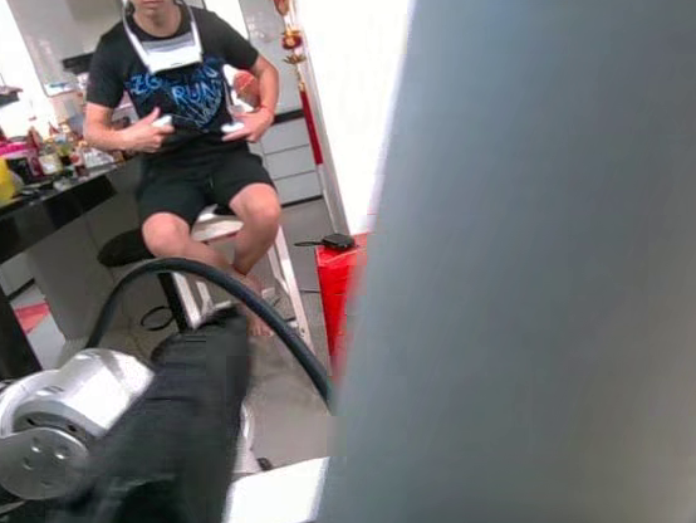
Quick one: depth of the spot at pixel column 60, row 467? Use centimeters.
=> 24.0
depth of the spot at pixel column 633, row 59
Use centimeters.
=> 8.1
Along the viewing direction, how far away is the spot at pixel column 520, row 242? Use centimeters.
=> 6.7
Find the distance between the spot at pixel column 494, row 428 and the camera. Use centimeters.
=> 7.3
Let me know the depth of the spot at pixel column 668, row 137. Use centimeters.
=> 8.0
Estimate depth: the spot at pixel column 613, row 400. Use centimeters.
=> 7.0
